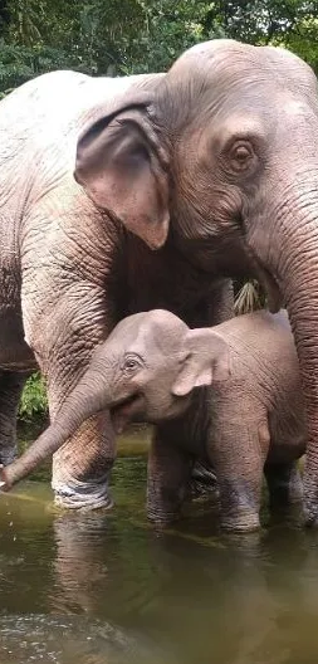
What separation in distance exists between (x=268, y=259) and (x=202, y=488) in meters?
2.29

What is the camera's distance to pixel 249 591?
4.90 metres

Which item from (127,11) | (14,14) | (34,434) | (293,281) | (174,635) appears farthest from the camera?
(14,14)

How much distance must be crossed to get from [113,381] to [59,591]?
3.63 feet

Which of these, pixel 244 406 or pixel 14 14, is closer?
pixel 244 406

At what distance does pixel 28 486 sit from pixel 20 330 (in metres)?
1.08

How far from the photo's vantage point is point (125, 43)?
1623cm

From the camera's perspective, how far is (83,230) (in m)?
6.09

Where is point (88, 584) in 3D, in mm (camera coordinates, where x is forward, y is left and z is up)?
(5059, 294, -1050)

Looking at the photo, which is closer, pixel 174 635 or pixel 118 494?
pixel 174 635

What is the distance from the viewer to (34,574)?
528cm

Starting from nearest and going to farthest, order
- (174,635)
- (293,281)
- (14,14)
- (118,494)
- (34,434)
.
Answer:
1. (174,635)
2. (293,281)
3. (118,494)
4. (34,434)
5. (14,14)

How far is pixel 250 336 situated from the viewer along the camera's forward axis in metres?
6.12

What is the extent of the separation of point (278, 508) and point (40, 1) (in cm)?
1442

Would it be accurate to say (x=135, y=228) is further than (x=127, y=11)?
No

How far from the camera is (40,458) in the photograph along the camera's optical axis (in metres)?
5.57

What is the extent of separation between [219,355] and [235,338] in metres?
0.35

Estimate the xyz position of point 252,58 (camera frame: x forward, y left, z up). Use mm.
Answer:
(5630, -424, 1245)

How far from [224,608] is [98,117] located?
8.16 feet

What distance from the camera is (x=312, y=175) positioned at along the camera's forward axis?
524 cm

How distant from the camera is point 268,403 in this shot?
602 cm

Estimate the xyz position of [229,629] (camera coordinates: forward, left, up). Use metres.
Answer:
(4.36, -0.25, -1.07)

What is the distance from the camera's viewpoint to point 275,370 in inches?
237
